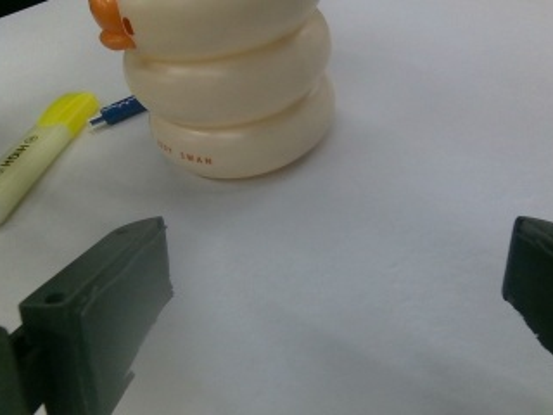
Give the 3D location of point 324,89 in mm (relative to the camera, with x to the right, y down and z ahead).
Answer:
(25, -61, 193)

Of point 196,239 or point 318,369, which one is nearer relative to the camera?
point 318,369

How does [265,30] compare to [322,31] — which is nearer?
[265,30]

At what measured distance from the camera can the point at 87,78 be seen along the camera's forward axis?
31.9cm

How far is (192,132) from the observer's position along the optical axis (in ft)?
0.578

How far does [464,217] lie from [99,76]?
0.298 meters

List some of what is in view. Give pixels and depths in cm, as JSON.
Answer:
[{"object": "yellow highlighter", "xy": [19, 163], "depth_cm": 21.8}]

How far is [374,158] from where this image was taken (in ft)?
0.633

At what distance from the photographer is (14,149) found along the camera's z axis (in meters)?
0.227

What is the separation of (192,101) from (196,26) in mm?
32

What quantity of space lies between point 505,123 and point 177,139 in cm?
17.2

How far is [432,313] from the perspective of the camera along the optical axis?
131 millimetres

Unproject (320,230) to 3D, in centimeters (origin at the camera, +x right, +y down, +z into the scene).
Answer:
(2.0, 1.0, 16.6)

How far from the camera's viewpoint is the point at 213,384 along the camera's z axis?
128mm

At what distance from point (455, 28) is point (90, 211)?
0.286m

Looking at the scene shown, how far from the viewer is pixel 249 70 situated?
0.502 feet

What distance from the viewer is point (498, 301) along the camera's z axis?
0.424 feet

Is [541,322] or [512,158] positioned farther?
[512,158]
